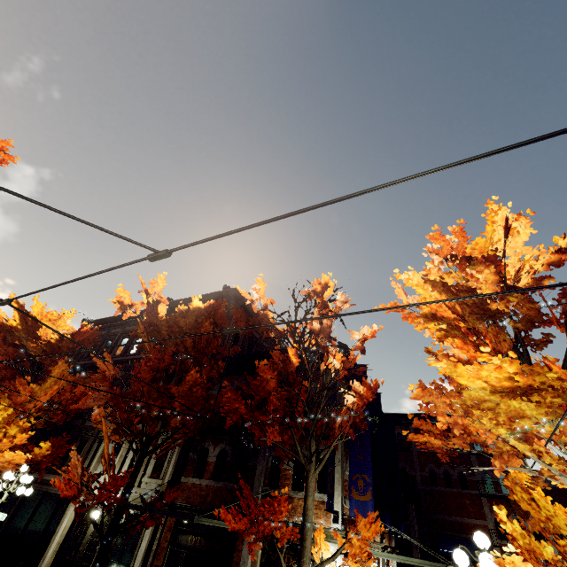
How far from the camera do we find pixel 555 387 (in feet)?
14.7

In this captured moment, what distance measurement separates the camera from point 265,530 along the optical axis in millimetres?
5680

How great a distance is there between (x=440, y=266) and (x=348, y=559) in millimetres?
7474

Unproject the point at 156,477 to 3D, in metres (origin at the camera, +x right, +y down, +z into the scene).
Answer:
(-5.52, 8.44, 12.30)

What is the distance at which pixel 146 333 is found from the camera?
1084 cm

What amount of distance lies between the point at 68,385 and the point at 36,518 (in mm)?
6725

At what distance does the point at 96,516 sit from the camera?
467 inches

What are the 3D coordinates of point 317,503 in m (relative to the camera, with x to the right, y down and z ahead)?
(1.14, 7.36, 9.48)

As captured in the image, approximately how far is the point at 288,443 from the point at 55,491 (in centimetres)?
1402

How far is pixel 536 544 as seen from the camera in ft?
15.5

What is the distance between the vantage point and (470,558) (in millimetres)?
16859

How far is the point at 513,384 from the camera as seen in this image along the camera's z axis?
465 cm

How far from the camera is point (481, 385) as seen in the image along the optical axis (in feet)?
16.5

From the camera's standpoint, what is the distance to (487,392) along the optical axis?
507cm

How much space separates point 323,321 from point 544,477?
5179mm

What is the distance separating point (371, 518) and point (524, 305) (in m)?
6.43

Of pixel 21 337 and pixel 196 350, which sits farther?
pixel 21 337

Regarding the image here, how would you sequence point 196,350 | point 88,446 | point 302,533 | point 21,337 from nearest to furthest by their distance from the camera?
point 302,533
point 196,350
point 21,337
point 88,446

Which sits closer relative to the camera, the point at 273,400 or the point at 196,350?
the point at 273,400

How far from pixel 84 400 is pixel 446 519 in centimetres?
2441

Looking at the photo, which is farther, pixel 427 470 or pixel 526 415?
pixel 427 470

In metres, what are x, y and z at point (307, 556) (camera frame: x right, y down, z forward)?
(0.54, 6.11, 6.34)

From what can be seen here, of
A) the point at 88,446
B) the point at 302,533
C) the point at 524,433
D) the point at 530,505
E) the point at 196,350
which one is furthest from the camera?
the point at 88,446
